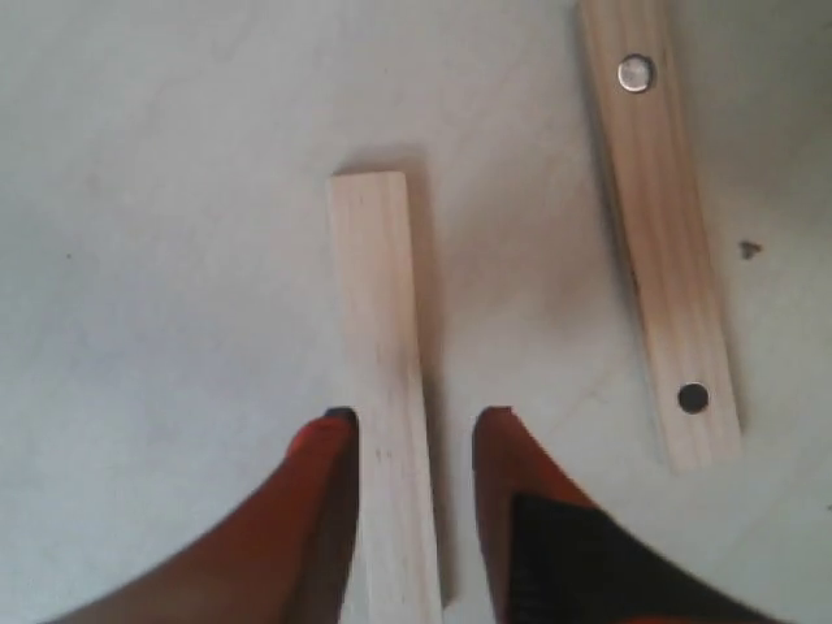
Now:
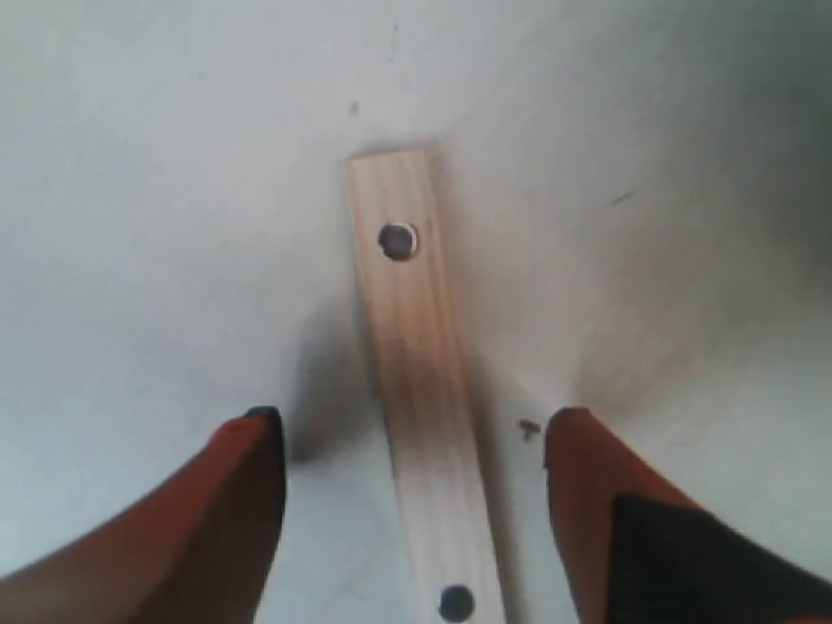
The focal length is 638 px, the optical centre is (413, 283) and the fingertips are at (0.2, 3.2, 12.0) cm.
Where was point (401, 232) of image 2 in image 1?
[638, 63]
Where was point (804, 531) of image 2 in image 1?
out of view
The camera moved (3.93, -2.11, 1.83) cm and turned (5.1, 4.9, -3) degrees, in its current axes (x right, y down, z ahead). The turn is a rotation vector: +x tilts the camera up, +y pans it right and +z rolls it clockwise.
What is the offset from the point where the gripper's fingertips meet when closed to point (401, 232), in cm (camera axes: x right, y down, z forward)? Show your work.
Match in image 1: (638, 63)
Lens distortion: small
Without the rotation = (638, 63) rotated by (-5.1, -4.9, 3) degrees = (583, 140)
Shift in x = 583 − 401 = 182 px
Pixels from centre = 583 − 413 = 170 px
Depth = (focal length × move right − pixels from centre × move ahead) / shift = (638 × 3.93 − 170 × 1.83) / 182 = (2507.34 − 311.1) / 182 = 2196.24 / 182 = 12.1 cm
Right of the camera = (x − centre x) × depth / focal length = (401 − 413) × 12.1 / 638 = -0.2 cm
Down from the camera = (y − centre y) × depth / focal length = (232 − 283) × 12.1 / 638 = -1.0 cm
From the fingertips = (right, down, depth) − fingertips = (-0.2, -1.0, 12.1) − (0.2, 3.2, 12.0) = (-0.4, -4.2, 0.1) cm
Would closing now pinch that exact spot? no
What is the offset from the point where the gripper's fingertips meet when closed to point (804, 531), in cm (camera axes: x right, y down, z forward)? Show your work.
Match in image 1: out of view, so can't triangulate
Depth by eye ≈ 14.2 cm
Right of the camera = (x − centre x) × depth / focal length = (804 − 413) × 14.2 / 638 = 8.7 cm
Down from the camera = (y − centre y) × depth / focal length = (531 − 283) × 14.2 / 638 = 5.5 cm
From the fingertips = (right, down, depth) − fingertips = (8.7, 5.5, 14.2) − (0.2, 3.2, 12.0) = (8.5, 2.3, 2.2) cm
Would closing now pinch that exact spot? no
